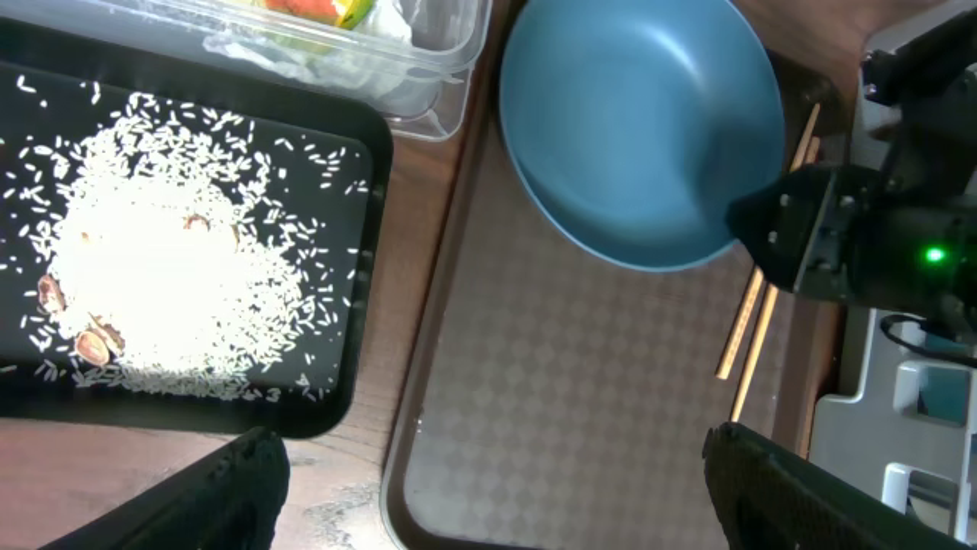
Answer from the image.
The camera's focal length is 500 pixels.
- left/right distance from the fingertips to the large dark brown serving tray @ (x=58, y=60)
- Something like 23.5 cm left.
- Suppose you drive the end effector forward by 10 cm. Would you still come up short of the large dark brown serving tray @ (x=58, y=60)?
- Yes
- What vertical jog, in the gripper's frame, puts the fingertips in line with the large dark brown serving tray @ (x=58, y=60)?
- Go 6.0 cm up.
